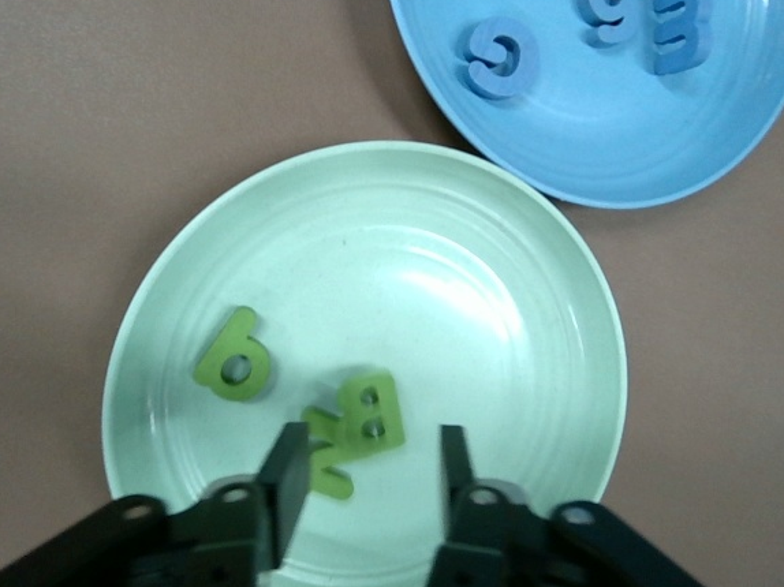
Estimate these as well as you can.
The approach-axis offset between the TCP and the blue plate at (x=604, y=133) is 3 in.
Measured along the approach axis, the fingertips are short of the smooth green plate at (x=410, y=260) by 2 in.
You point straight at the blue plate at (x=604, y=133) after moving 4 in to the right and 5 in up.
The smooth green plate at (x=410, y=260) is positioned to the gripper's right.
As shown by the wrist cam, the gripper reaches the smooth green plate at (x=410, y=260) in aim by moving up.
